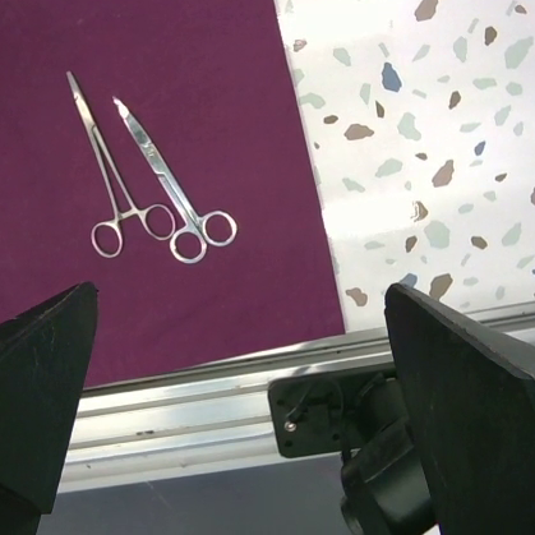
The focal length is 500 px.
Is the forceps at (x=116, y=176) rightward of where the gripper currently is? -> No.
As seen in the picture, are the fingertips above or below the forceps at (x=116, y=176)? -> Below.
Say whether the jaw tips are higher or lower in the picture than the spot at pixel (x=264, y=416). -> Higher.
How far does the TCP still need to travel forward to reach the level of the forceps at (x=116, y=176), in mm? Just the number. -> 197
